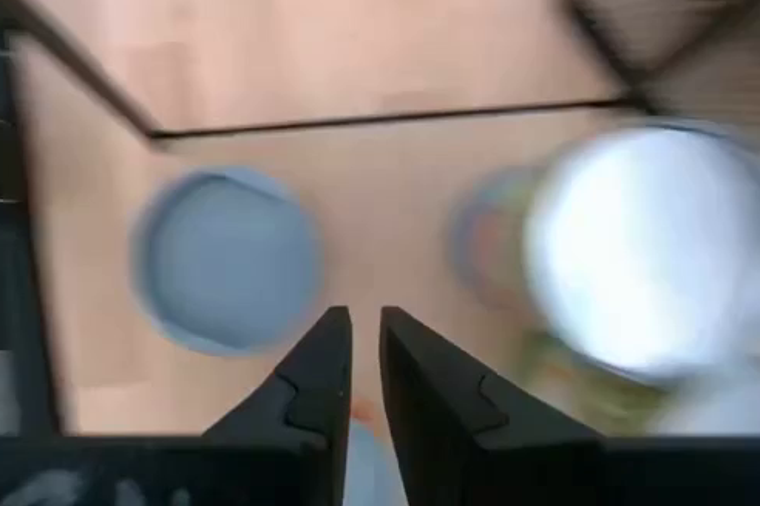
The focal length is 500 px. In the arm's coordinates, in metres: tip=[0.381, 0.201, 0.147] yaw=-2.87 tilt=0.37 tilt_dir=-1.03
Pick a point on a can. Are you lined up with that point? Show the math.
Can: pixel (627, 242)
Going straight down, the gripper lands at: (375, 285)
Error right in the picture: about 0.060 m
Error up in the picture: about 0.019 m
Picture right, in the arm's axes = (cos(yaw), sin(yaw)) = (cos(-2.87), sin(-2.87)) = (-0.963, -0.268)
Picture up, in the arm's axes = (-sin(yaw), cos(yaw)) = (0.268, -0.963)
Move = error right * picture right + error up * picture up = 0.060 * (-0.963, -0.268) + 0.019 * (0.268, -0.963) = (-0.053, -0.034) m
Goal = tip + move = (0.381, 0.201) + (-0.053, -0.034) = (0.328, 0.167) m
Length of the move = sqrt((-0.053)^2 + (-0.034)^2) = 0.063 m
Lined up (within 0.02 m)? 0.063 >= 0.02, so no
